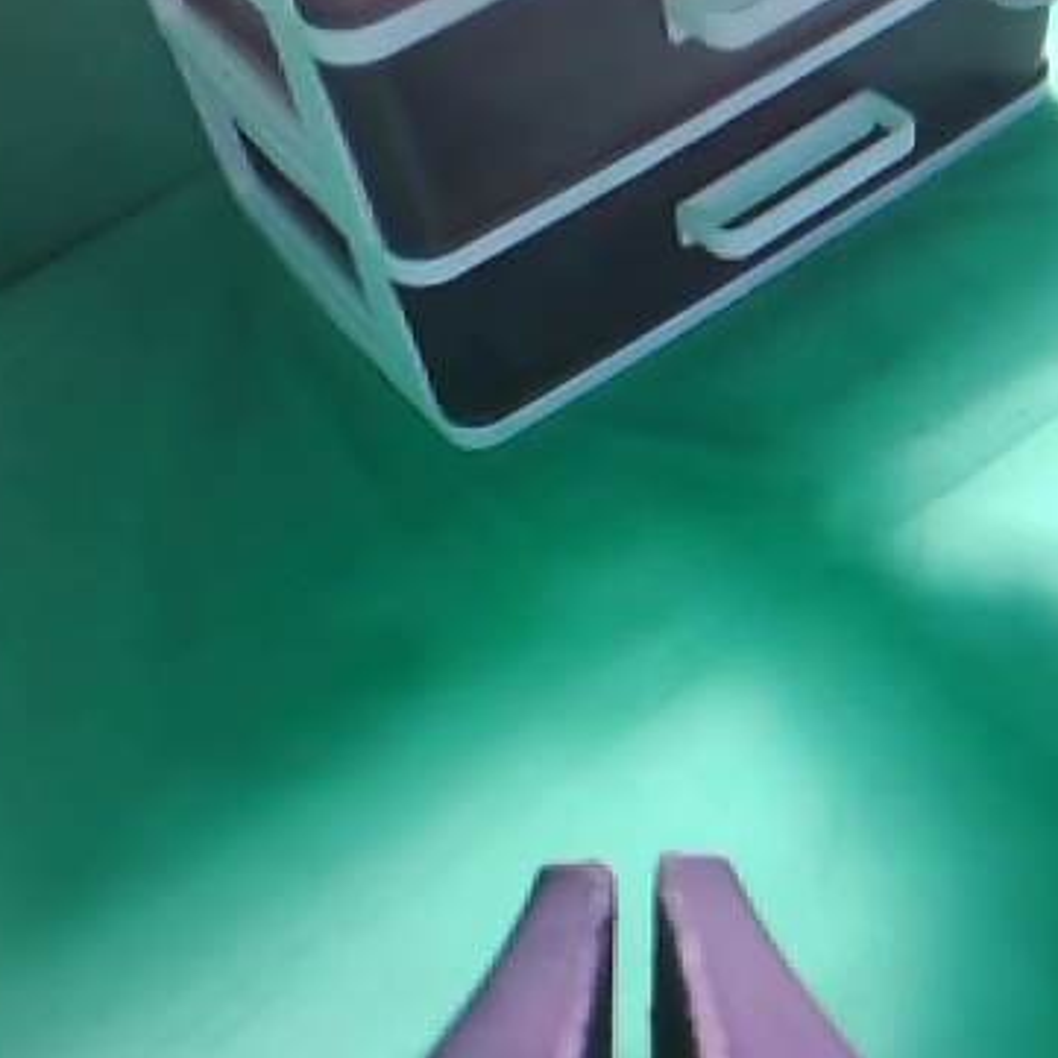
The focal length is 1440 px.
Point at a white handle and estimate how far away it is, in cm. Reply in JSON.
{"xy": [719, 221], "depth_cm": 56.8}
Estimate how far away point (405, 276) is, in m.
0.522
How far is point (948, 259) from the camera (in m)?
0.625
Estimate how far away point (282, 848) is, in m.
0.508
